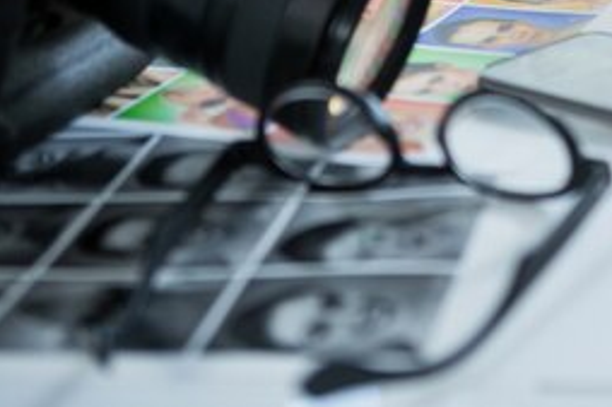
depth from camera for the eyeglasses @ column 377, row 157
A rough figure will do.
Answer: 72 cm.
